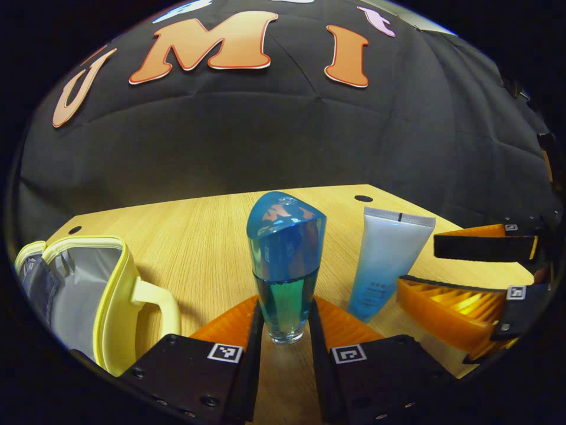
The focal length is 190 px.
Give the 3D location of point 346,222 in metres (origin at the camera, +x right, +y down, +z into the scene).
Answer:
(0.138, 0.025, 0.391)

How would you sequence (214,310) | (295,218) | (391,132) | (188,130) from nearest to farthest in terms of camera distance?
(295,218), (214,310), (188,130), (391,132)

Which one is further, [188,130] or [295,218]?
[188,130]

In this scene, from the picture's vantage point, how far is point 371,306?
5.33 inches

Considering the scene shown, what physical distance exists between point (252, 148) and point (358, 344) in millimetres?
525

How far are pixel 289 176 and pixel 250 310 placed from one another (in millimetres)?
511

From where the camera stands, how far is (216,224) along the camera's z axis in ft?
1.29

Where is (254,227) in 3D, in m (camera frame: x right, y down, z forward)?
(-0.012, 0.007, 0.082)

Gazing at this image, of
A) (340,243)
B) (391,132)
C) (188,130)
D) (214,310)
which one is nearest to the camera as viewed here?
(214,310)

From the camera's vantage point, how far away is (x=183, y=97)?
0.35 m

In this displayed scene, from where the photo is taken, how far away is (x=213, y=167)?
0.50 meters

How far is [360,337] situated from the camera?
7.4 centimetres

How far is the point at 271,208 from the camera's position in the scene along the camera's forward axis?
85 millimetres

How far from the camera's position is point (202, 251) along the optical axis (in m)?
0.30

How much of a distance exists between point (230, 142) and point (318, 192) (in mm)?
311

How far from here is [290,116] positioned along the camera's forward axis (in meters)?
0.47

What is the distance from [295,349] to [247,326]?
8.9cm

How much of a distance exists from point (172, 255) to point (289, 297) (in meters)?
0.27

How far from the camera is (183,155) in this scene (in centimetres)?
45.0

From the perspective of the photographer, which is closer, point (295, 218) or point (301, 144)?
point (295, 218)

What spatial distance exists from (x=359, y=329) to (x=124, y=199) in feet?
2.25

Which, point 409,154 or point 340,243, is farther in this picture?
point 409,154

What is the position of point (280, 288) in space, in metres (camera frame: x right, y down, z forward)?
(-0.002, 0.045, 0.091)
